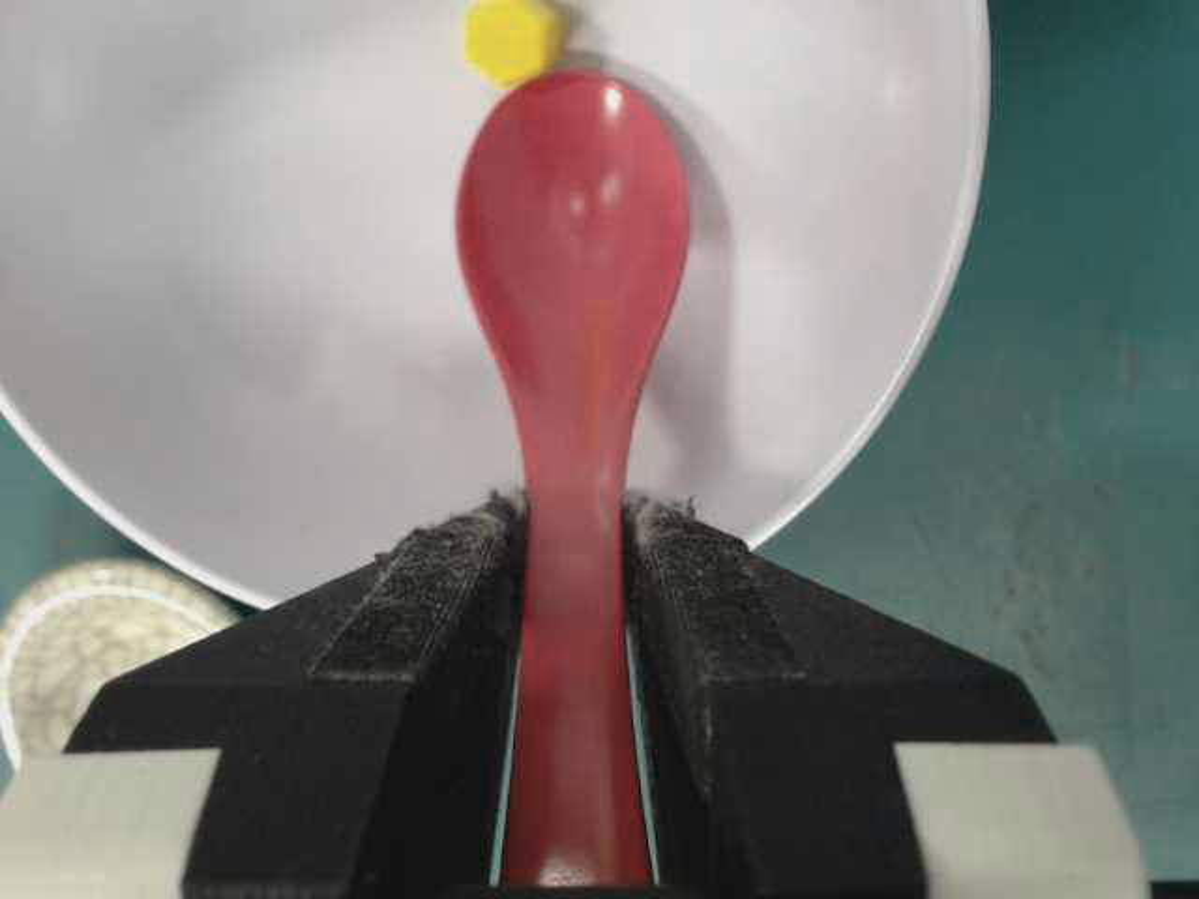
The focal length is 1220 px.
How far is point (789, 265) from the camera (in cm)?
18.3
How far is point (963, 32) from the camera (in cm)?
15.6
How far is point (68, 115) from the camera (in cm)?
18.5
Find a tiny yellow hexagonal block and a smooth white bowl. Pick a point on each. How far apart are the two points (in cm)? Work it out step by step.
Tiny yellow hexagonal block: pixel (512, 38), depth ~ 19.4 cm
Smooth white bowl: pixel (225, 336), depth ~ 19.8 cm
Difference across the image ~ 6.6 cm
Depth difference = 19.8 - 19.4 = 0.4 cm
Total distance = sqrt(difference across the image**2 + depth difference**2) = sqrt(6.6**2 + 0.4**2) = 6.6 cm
